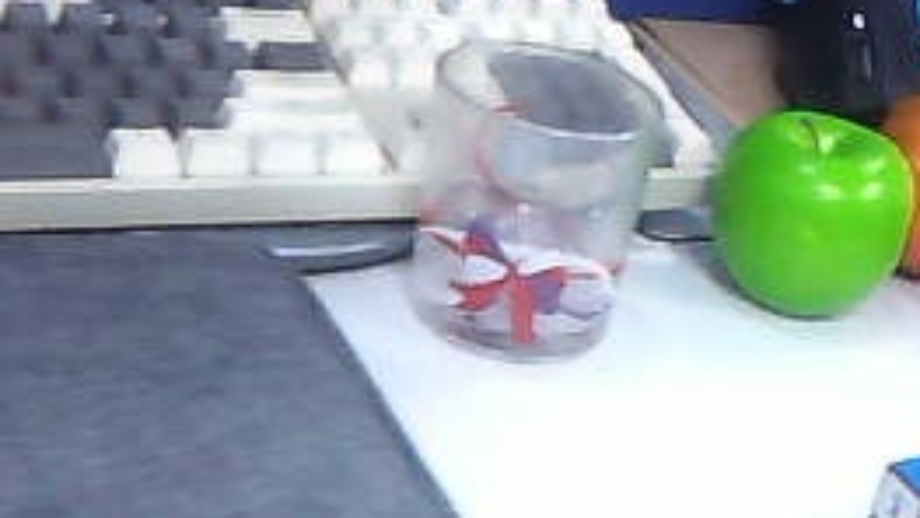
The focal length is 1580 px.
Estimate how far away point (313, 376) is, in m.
0.485
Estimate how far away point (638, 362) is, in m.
0.582
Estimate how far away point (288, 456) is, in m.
0.448
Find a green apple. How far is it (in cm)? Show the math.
Location: (816, 190)
Edges: (714, 187), (905, 242)
Size in pixels = sqrt((905 - 714)**2 + (242 - 187)**2) = 199 px
True size ~ 7.9 cm
Distance from the camera = focal length * true size / size in pixels = 1580 * 7.9 / 199 = 62.7 cm
